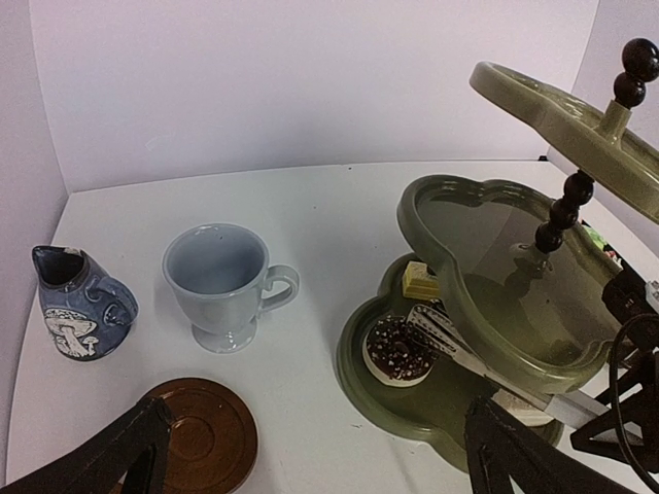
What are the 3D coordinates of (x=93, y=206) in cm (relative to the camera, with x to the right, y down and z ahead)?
(-34.4, -5.3, 45.6)

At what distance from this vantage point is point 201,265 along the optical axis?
307 millimetres

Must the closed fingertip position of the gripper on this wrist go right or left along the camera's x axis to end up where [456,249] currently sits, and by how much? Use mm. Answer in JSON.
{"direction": "right", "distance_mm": 103}

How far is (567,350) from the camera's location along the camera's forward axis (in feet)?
0.607

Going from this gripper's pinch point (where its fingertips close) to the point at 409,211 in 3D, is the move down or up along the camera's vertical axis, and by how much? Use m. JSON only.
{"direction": "up", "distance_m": 0.074}

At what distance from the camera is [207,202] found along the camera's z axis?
0.491m

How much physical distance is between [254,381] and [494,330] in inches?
8.16

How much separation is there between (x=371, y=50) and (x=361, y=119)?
0.128 m

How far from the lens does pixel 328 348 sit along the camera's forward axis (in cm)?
33.0

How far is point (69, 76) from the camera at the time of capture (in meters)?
0.378

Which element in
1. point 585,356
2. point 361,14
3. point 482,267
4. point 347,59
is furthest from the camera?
point 347,59

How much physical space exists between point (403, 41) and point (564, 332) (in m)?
0.512

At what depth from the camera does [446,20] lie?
50.8cm

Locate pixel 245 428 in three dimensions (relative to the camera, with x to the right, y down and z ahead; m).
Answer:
(-0.059, 0.149, 0.249)

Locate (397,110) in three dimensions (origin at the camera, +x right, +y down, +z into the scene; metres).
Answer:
(0.144, -0.240, 0.607)

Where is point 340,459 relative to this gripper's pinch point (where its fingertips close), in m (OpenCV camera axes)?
(0.017, 0.123, 0.152)

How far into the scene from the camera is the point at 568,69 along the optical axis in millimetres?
664

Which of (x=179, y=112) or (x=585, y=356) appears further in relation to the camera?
(x=179, y=112)

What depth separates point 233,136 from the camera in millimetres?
542

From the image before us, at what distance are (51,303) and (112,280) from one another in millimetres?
64

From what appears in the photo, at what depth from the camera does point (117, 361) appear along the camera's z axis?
0.283 m

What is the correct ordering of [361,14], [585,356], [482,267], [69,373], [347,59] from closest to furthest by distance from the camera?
1. [585,356]
2. [482,267]
3. [69,373]
4. [361,14]
5. [347,59]

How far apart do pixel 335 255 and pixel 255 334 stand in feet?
0.489

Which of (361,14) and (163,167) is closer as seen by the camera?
(361,14)

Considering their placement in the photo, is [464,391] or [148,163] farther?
[148,163]

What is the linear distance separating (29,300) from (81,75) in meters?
0.316

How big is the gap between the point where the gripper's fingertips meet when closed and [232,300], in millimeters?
170
